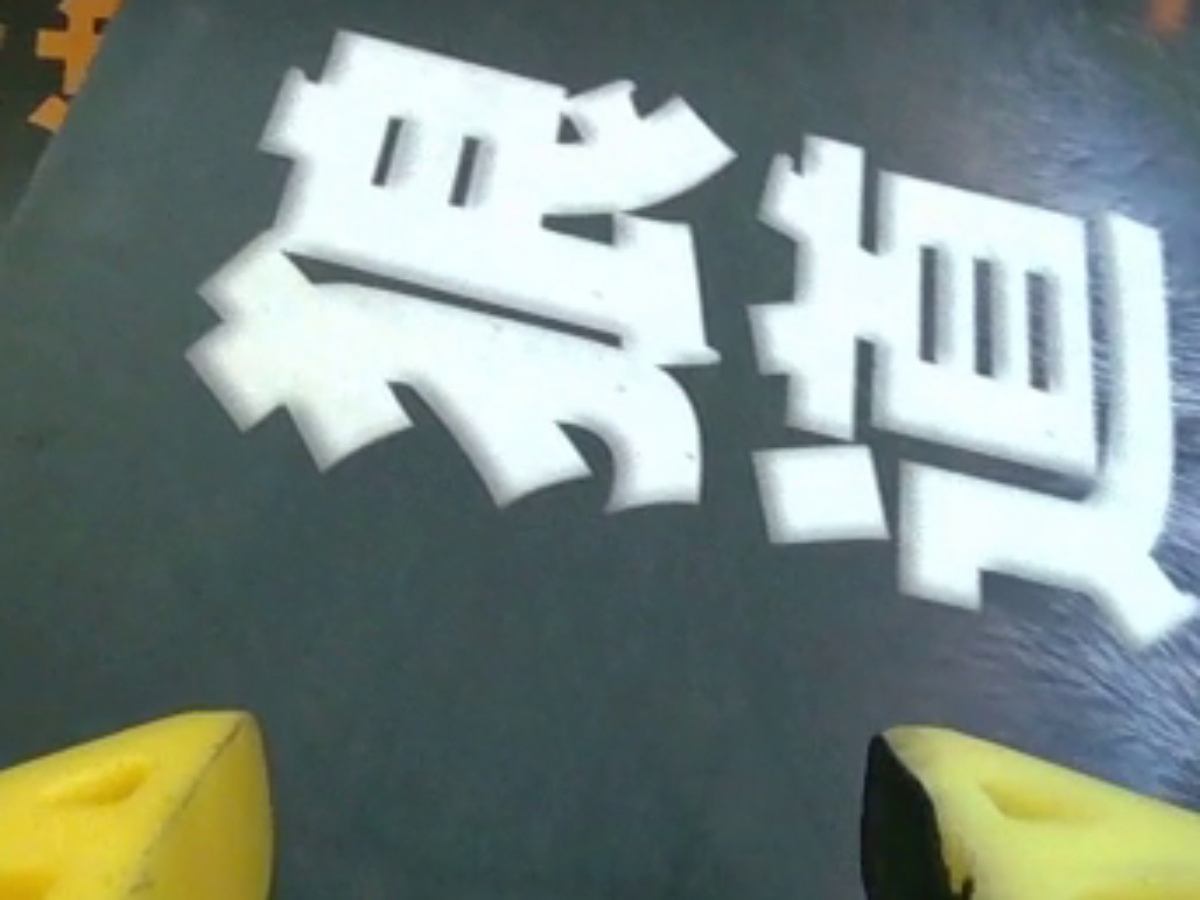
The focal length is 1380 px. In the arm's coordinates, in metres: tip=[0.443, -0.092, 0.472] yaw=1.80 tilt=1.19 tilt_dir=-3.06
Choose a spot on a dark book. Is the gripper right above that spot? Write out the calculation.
Dark book: at (666, 288)
Going straight down, the gripper lands at: (501, 877)
Offset right in the picture ≈ 0.015 m
Offset up in the picture ≈ 0.059 m
Picture right, in the arm's axes = (cos(yaw), sin(yaw)) = (cos(1.80), sin(1.80)) = (-0.227, 0.974)
Picture up, in the arm's axes = (-sin(yaw), cos(yaw)) = (-0.974, -0.227)
Move = offset right · picture right + offset up · picture up = 0.015 · (-0.227, 0.974) + 0.059 · (-0.974, -0.227) = (-0.061, 0.001) m
New position = tip + move = (0.443, -0.092) + (-0.061, 0.001) = (0.382, -0.091) m
Length of the move = √((-0.061)² + 0.001²) = 0.061 m
Lined up (within 0.02 m)? 0.061 ≥ 0.02, so no
